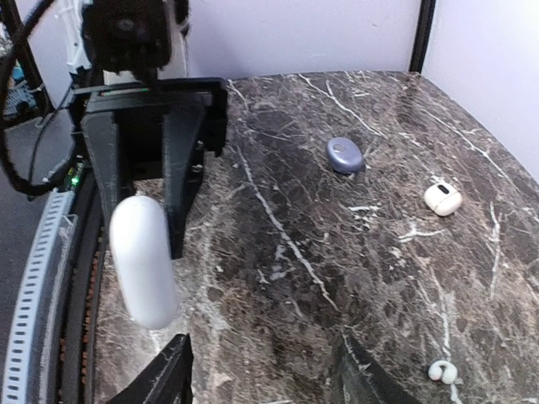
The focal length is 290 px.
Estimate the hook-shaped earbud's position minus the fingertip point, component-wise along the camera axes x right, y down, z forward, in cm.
(16.4, 10.1, 10.4)
